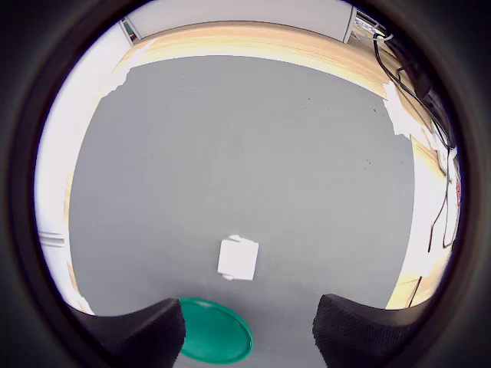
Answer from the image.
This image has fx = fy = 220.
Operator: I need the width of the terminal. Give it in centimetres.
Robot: Just about 2.5 cm.
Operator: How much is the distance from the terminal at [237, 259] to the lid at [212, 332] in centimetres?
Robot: About 7.3 cm, straight-line.
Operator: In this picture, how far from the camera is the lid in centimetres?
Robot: Close to 13.4 cm.
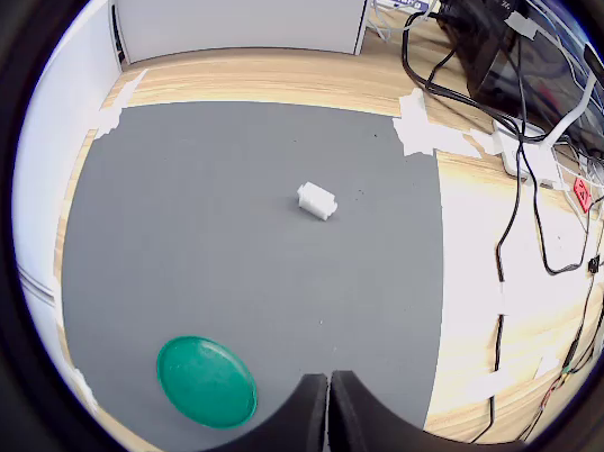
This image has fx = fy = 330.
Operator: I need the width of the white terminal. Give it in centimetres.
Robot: Just about 2.1 cm.
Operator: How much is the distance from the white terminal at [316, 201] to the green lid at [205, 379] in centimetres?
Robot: About 16.8 cm, straight-line.
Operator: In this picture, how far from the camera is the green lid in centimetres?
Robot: Close to 18.4 cm.
